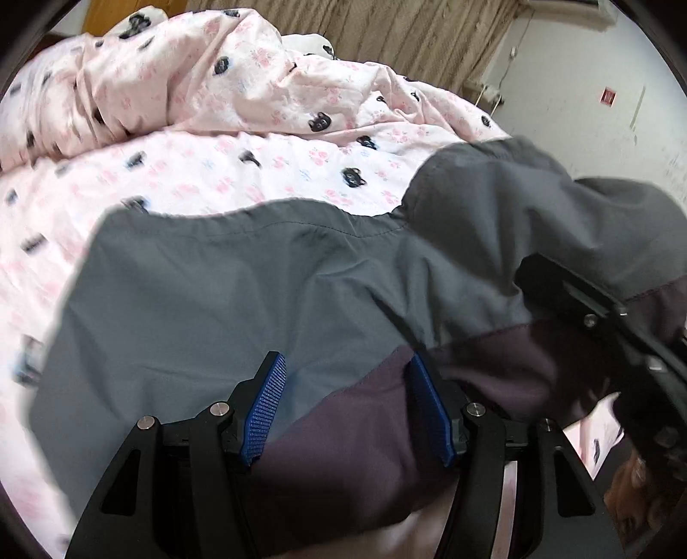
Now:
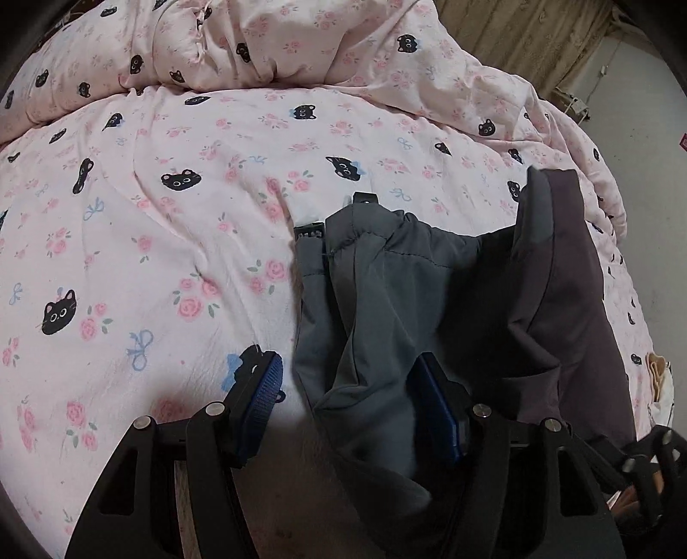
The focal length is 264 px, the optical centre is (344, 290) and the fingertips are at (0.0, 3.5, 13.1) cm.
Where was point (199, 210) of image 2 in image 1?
[32, 265]
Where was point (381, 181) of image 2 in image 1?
[165, 210]
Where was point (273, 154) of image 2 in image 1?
[91, 208]
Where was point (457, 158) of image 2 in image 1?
[268, 162]
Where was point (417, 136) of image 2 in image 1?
[230, 153]
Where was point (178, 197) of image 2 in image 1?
[25, 256]
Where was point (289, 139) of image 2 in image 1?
[112, 190]
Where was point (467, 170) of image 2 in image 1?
[277, 171]
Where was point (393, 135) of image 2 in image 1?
[199, 160]
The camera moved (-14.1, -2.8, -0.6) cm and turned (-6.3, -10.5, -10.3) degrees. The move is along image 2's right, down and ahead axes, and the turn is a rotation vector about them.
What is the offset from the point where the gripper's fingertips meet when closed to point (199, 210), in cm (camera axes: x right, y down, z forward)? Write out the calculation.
Match in image 1: (32, 265)
Lens distortion: too large to triangulate
Depth ≈ 14.0 cm
Right of the camera ≈ -8.9 cm
Down from the camera ≈ -4.9 cm
Offset = (right, down, depth) − fingertips = (-8.9, -4.9, 14.0) − (0.0, 3.5, 13.1) = (-8.9, -8.4, 0.9) cm
Between the fingers? no
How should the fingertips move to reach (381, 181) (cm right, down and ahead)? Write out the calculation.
Match in image 1: (165, 210)
Lens distortion: too large to triangulate
Depth ≈ 20.3 cm
Right of the camera ≈ 3.1 cm
Down from the camera ≈ -9.0 cm
Offset = (right, down, depth) − fingertips = (3.1, -9.0, 20.3) − (0.0, 3.5, 13.1) = (3.1, -12.5, 7.2) cm
Between the fingers? no
